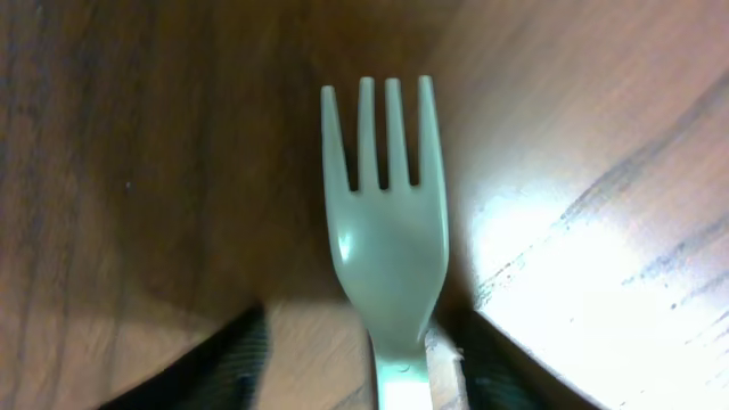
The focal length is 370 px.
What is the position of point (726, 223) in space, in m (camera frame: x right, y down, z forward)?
(0.082, 0.005, 0.082)

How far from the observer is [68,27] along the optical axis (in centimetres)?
6.8

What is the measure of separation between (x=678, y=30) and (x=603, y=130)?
20 millimetres

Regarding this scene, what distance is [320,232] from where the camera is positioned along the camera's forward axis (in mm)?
85

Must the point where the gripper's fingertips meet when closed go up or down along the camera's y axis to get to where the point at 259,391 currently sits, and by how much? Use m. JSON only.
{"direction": "down", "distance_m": 0.019}

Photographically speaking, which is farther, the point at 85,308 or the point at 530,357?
the point at 85,308

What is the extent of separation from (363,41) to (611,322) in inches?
3.60

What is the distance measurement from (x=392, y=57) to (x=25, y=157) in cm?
8.1

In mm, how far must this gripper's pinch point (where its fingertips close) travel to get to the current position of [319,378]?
20

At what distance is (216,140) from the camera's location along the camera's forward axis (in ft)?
0.252

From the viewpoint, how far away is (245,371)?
8.4 centimetres

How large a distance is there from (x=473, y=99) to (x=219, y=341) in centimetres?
7.3

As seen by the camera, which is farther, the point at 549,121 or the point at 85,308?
the point at 85,308

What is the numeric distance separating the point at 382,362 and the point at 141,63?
8.3 cm

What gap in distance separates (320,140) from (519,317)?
0.067 metres

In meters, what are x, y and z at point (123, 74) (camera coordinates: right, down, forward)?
(-0.047, -0.025, 0.072)

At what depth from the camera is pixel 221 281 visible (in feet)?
0.297

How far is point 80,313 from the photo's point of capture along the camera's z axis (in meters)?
0.095

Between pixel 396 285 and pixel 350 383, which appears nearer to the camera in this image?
pixel 396 285

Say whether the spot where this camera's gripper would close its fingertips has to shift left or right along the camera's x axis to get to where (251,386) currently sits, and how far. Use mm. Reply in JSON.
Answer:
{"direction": "left", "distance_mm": 26}

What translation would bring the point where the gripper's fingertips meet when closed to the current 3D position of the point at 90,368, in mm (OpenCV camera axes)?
(-76, 12, 8)

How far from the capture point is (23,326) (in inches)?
3.83

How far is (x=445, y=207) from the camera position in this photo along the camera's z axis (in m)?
0.078

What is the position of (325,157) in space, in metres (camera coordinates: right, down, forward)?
(-0.007, -0.009, 0.075)

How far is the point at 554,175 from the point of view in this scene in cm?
7.9
